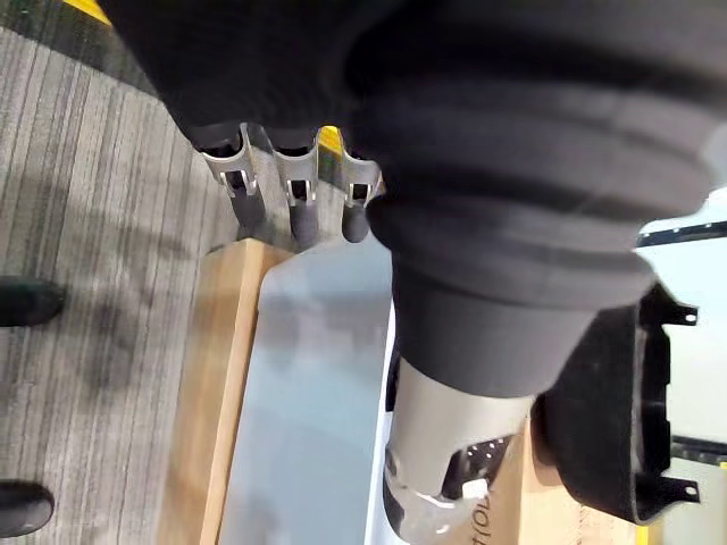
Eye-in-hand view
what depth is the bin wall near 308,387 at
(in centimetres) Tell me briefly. In this image, the depth of the bin wall near 308,387 is roughly 36.7 cm.
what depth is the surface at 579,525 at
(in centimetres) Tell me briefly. In this image, the depth of the surface at 579,525 is roughly 22.4 cm.
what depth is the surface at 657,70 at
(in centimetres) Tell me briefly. In this image, the depth of the surface at 657,70 is roughly 4.1 cm.
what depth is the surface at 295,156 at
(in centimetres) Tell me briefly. In this image, the depth of the surface at 295,156 is roughly 13.6 cm.
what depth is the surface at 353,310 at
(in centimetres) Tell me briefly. In this image, the depth of the surface at 353,310 is roughly 32.7 cm.
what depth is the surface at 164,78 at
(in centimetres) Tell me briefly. In this image, the depth of the surface at 164,78 is roughly 6.8 cm.
